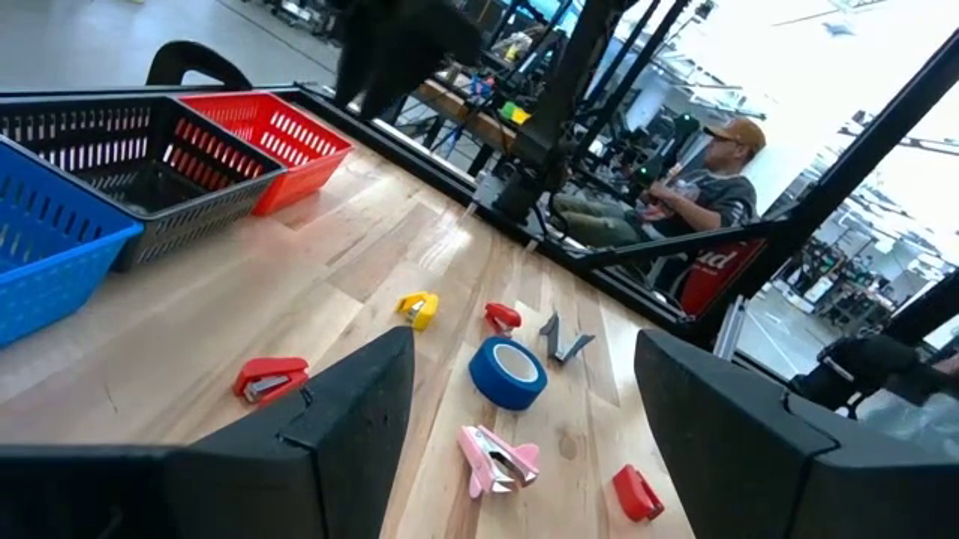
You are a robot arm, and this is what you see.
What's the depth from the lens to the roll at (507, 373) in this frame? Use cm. 38.8 cm.
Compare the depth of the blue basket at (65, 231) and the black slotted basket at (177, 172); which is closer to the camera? The blue basket.
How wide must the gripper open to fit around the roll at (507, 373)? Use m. 0.059 m.
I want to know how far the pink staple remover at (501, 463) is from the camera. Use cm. 31.8 cm.
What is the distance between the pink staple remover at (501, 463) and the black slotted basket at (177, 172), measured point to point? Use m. 0.338 m.
